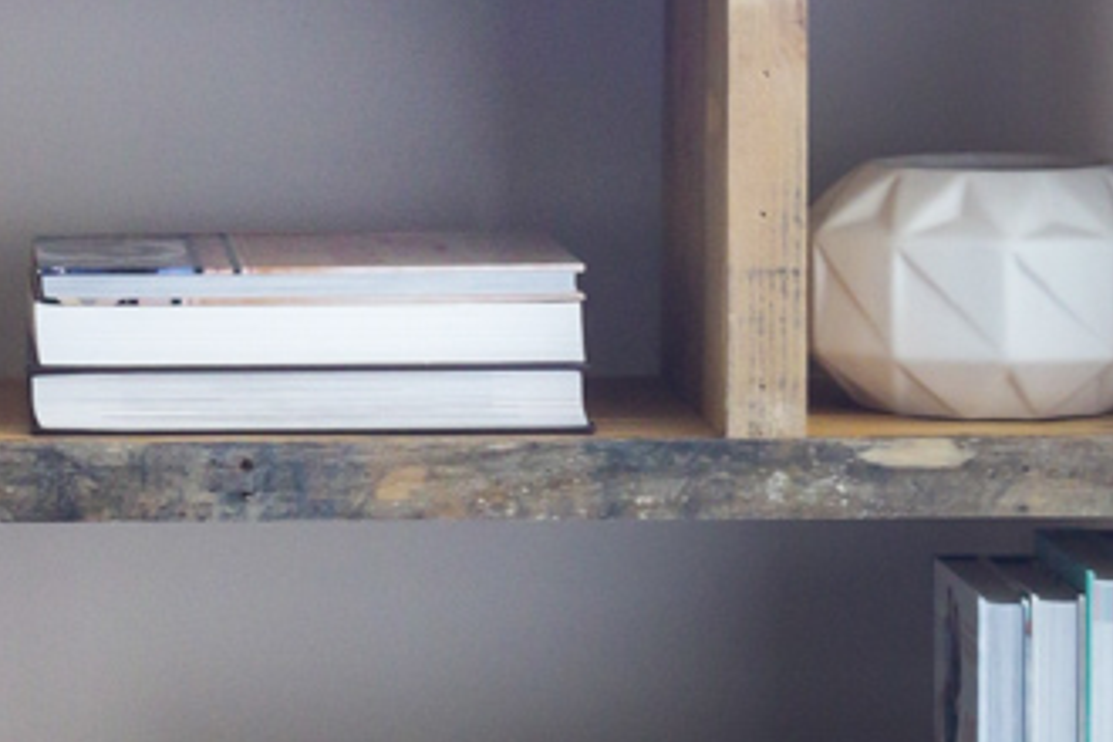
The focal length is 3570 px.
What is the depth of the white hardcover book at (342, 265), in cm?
186.8
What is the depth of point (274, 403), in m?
1.86
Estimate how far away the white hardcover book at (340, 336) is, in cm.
186.1
